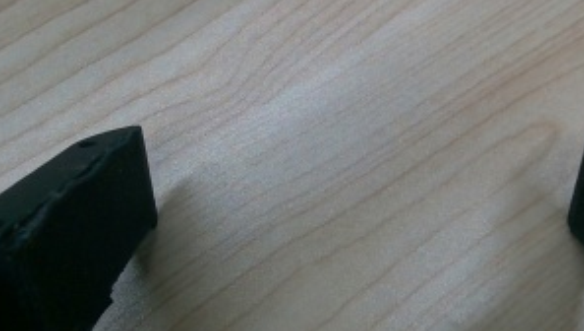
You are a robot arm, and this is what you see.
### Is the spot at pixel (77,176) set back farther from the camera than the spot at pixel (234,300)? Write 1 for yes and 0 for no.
0

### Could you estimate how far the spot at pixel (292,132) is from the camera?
Around 10.5 centimetres.

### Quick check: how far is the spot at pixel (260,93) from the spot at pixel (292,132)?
Around 1.4 centimetres.

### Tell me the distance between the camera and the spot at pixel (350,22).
Around 11.5 centimetres.

